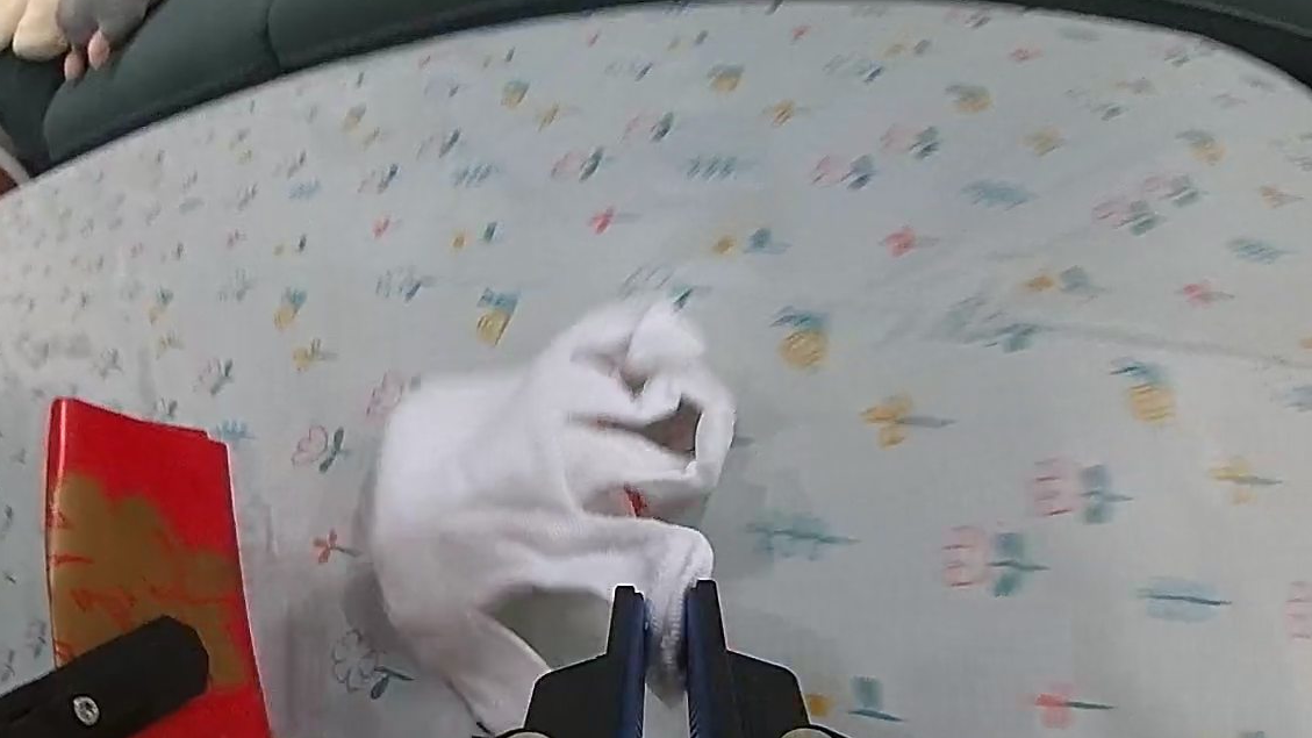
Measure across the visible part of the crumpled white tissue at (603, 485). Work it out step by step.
Real span ≈ 9.0 cm
Edges: (380, 600), (734, 419)
Apparent span = sqrt((734 - 380)^2 + (600 - 419)^2) = 398 px
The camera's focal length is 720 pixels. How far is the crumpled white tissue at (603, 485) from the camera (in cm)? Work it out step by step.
Depth = focal length * real span / apparent span = 720 * 9.0 / 398 = 16.3 cm
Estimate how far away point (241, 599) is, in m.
0.150
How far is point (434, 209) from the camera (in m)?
0.257
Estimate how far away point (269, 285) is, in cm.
25.9
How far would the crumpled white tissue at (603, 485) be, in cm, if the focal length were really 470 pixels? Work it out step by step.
Depth = focal length * real span / apparent span = 470 * 9.0 / 398 = 10.6 cm
